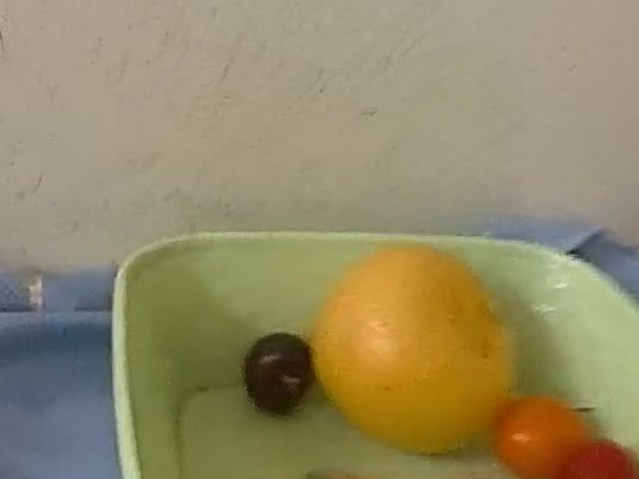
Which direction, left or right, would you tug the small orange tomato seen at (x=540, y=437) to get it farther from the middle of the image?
Right
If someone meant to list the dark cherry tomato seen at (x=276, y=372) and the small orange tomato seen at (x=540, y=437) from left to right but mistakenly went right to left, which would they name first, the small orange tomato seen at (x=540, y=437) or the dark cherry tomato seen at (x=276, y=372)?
The small orange tomato
